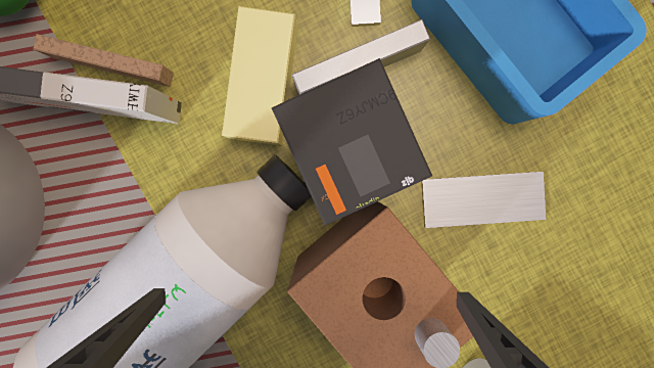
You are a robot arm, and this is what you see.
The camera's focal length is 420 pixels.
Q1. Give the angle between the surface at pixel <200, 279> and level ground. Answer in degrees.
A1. 11°

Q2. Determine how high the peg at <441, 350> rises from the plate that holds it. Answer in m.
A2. 0.017 m

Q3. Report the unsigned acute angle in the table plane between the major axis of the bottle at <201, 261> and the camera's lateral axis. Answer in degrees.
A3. 44°

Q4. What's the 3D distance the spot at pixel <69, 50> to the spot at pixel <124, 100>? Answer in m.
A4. 0.065 m

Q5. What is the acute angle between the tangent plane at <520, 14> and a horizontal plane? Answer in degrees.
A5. 0°

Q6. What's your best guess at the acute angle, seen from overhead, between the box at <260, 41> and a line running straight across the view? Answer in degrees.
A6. 82°

